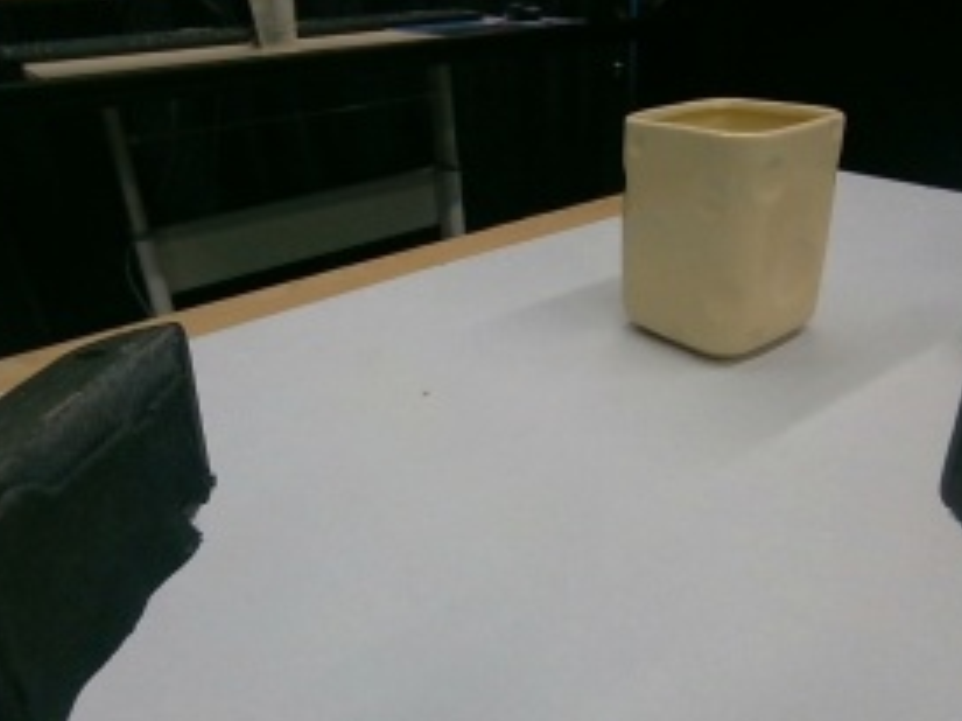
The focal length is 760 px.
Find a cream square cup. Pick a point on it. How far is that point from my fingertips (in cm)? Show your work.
Where the fingertips would meet: at (588, 395), depth ≈ 11.2 cm
Cream square cup: at (729, 159), depth ≈ 32.5 cm
Ahead = object depth − fingertip depth = 32.5 − 11.2 = 21.3 cm
Right of the fingertips ≈ 7.9 cm
Down from the fingertips ≈ -9.8 cm
Straight-line distance = √(ahead² + right² + down²) = √(21.3² + 7.9² + (-9.8)²) = 24.7 cm
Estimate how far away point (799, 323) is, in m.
0.391
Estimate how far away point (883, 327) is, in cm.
40.5
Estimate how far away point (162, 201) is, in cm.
195.2
